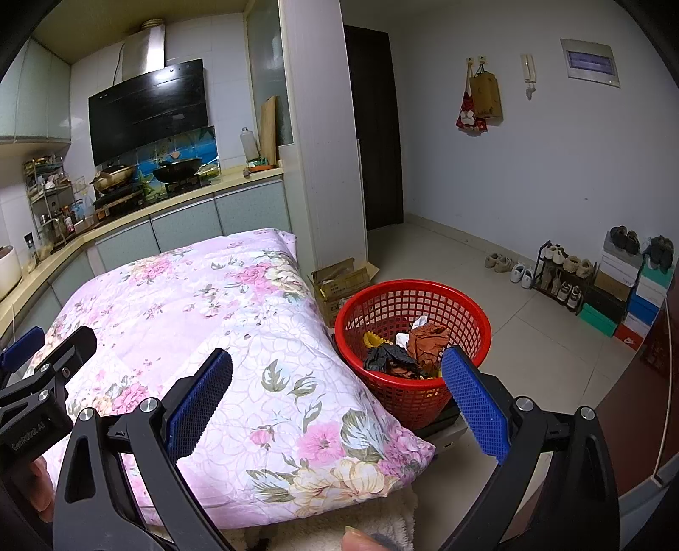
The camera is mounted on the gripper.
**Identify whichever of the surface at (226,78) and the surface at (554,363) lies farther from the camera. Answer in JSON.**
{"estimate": "surface at (226,78)"}

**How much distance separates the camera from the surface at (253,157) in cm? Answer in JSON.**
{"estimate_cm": 159}

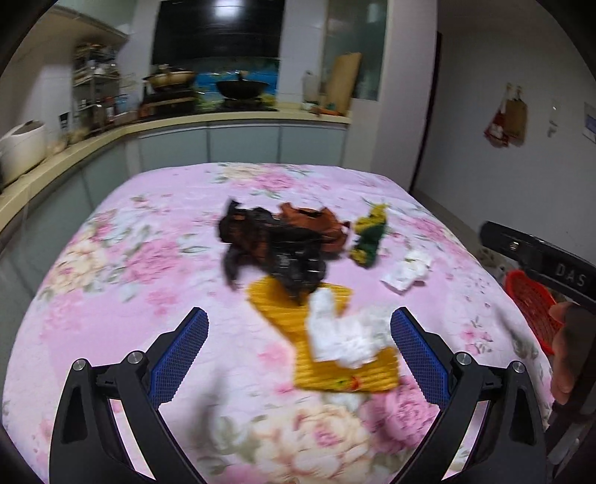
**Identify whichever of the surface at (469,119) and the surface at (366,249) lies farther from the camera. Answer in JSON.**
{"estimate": "surface at (469,119)"}

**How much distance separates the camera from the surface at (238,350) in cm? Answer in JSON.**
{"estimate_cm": 16}

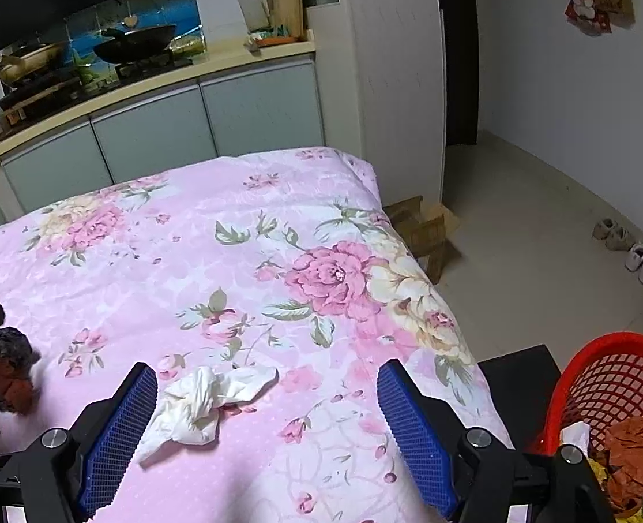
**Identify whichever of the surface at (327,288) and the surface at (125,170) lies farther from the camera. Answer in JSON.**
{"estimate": "surface at (125,170)"}

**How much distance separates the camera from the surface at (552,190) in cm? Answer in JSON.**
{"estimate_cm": 169}

